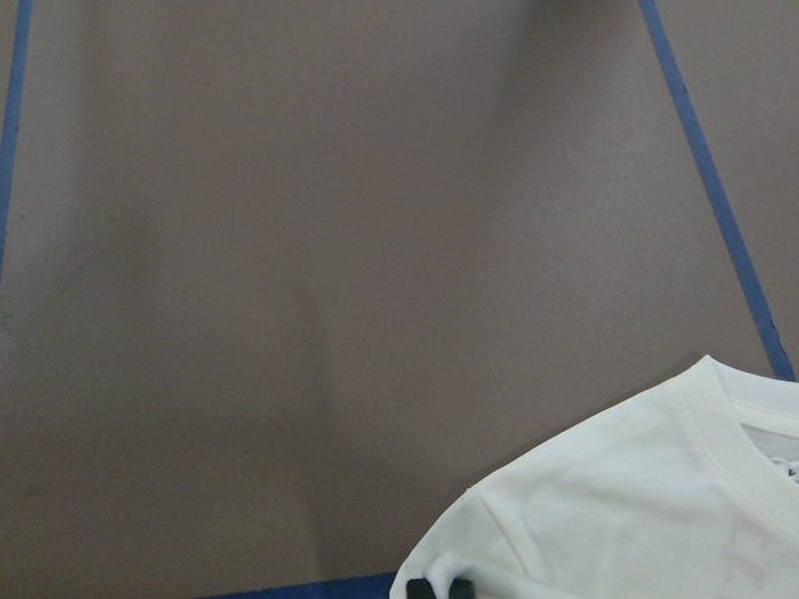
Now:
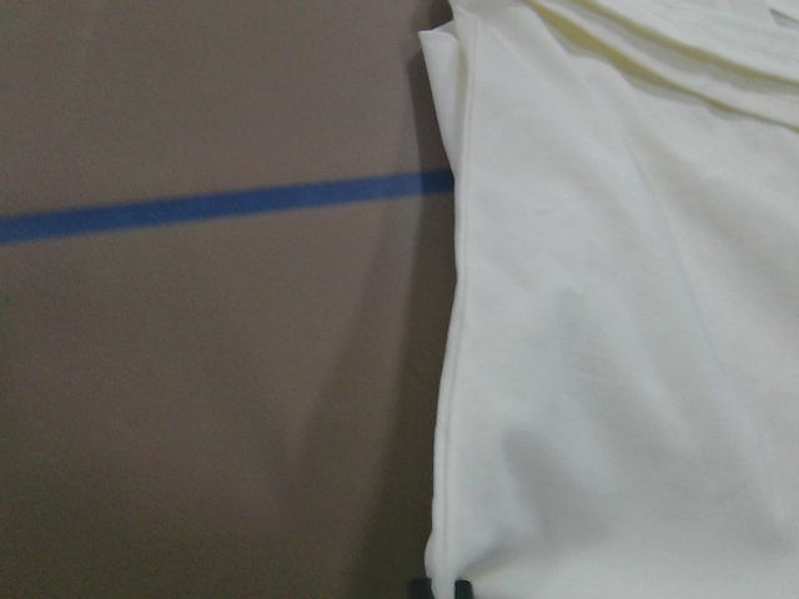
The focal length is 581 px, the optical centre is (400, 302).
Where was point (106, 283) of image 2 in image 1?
out of view
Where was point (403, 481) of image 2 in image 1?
out of view
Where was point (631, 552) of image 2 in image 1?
out of view
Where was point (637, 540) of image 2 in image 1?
out of view
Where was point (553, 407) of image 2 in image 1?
out of view
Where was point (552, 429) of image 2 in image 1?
out of view
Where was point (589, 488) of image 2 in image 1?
out of view
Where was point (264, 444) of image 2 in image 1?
out of view
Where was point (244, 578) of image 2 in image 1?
out of view
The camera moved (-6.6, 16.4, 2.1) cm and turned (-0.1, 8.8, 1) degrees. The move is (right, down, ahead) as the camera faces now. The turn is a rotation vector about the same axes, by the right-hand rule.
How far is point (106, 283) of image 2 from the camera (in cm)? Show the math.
Match in image 1: out of view, so can't triangulate
Depth by eye ≈ 20.7 cm
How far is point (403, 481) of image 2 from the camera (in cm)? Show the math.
Match in image 1: out of view, so can't triangulate
Depth by eye ≈ 19.5 cm
